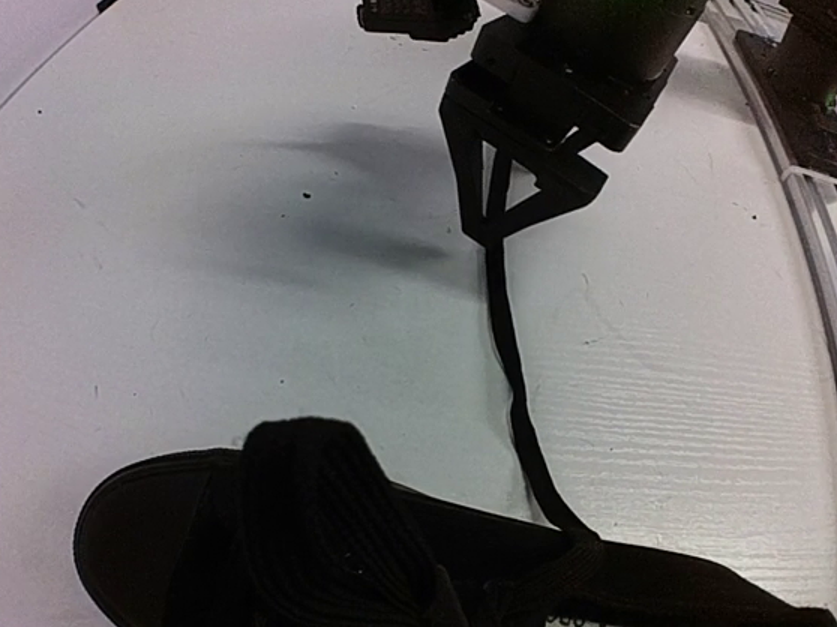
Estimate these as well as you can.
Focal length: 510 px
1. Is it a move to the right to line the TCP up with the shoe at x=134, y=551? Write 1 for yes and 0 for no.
0
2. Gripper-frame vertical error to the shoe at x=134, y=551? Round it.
down 4 cm
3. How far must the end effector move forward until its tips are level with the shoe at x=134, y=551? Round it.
3 cm
